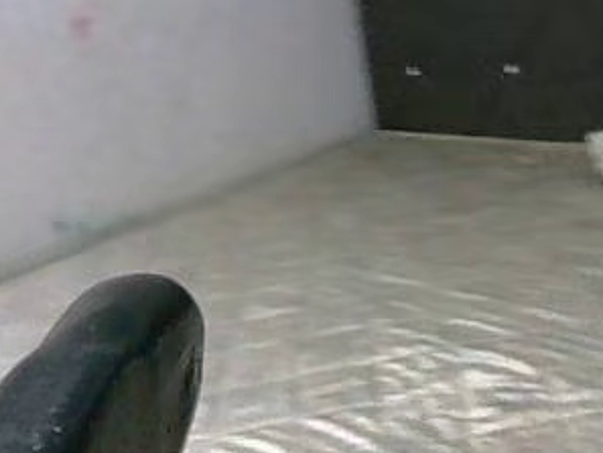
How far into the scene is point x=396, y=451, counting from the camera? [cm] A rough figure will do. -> Roughly 81 cm.
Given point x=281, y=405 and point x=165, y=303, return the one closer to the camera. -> It looks like point x=165, y=303 is nearer.
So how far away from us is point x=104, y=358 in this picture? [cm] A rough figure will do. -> Maybe 8 cm.
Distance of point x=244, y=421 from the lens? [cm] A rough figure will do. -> Its depth is about 92 cm.
